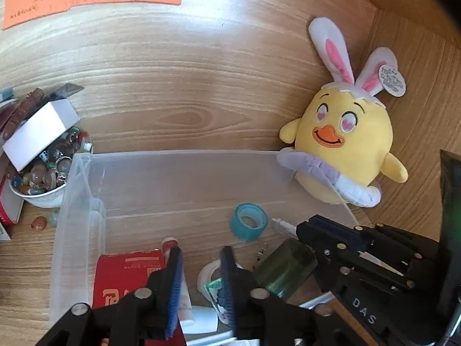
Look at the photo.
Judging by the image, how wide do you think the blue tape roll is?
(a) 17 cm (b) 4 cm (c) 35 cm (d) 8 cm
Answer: b
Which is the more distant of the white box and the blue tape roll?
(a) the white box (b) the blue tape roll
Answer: b
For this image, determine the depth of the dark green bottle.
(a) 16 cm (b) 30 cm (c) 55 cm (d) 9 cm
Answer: a
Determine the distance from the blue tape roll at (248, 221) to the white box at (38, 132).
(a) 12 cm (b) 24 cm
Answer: b
